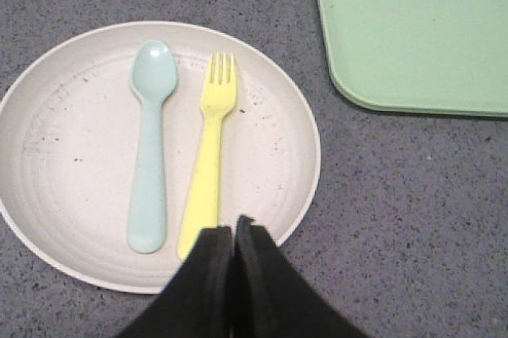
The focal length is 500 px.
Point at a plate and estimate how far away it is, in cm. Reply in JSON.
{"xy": [65, 124], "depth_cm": 33.6}
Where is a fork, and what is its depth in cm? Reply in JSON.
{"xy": [218, 92], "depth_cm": 36.0}
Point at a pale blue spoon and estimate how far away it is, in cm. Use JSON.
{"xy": [154, 77], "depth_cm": 35.6}
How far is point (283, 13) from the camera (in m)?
0.43
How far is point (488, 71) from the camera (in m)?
0.41
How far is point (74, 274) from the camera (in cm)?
25.9
